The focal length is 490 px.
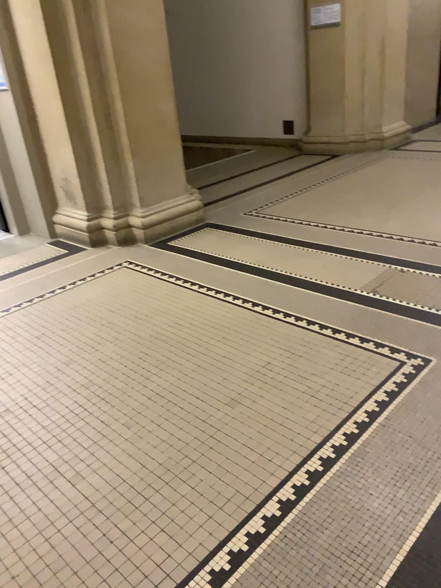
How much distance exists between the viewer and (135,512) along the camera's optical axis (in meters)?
1.62

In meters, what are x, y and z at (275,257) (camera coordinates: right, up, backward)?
(0.41, 0.22, -3.56)

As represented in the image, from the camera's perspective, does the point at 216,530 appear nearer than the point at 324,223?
Yes

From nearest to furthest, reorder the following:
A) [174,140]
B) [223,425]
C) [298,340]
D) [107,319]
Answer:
[223,425] → [298,340] → [107,319] → [174,140]

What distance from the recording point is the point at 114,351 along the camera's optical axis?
8.47 feet

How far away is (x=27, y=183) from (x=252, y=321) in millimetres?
2899

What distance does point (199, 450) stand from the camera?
1.85 m

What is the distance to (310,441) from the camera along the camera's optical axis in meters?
1.85

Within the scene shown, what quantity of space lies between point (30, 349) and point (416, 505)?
2055mm

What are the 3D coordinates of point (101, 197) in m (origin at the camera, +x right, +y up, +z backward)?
(-1.01, 0.77, -4.16)

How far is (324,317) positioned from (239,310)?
494 millimetres

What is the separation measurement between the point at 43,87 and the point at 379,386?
350cm

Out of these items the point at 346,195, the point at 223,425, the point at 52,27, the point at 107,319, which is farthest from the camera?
the point at 346,195

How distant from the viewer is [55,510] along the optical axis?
166 centimetres

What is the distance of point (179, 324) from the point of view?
2785 mm

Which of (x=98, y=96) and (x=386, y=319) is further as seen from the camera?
(x=98, y=96)

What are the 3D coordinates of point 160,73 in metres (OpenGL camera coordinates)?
(-0.47, 1.73, -3.94)

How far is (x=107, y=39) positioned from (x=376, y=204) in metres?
2.60

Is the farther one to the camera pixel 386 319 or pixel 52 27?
pixel 52 27

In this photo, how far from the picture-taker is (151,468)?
179 cm

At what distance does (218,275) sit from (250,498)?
189 centimetres

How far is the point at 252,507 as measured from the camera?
1500 mm

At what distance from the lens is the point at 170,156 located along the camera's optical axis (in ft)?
13.7
